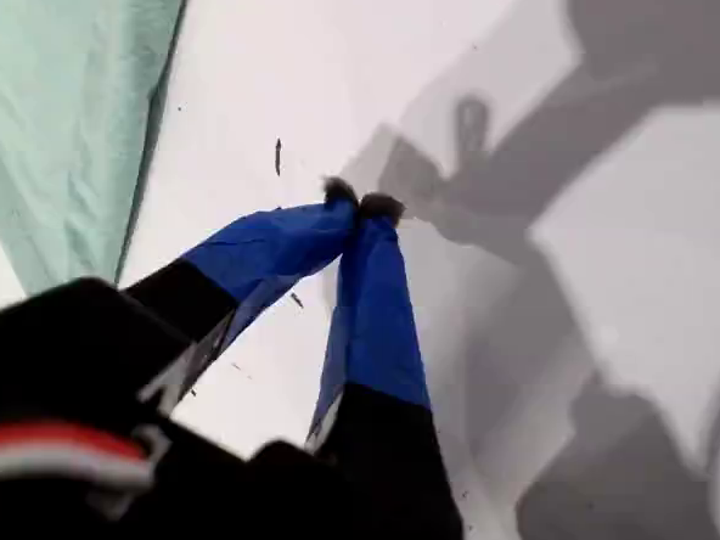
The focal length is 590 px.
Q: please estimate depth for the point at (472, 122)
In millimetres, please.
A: ~143 millimetres
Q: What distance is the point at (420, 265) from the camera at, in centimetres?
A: ~16.6 centimetres
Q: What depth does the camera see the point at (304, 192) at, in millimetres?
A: ~185 millimetres
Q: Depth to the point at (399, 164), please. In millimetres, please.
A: ~160 millimetres
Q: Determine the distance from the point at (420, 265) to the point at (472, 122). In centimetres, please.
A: ~4.2 centimetres
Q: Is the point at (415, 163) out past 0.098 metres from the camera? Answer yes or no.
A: Yes
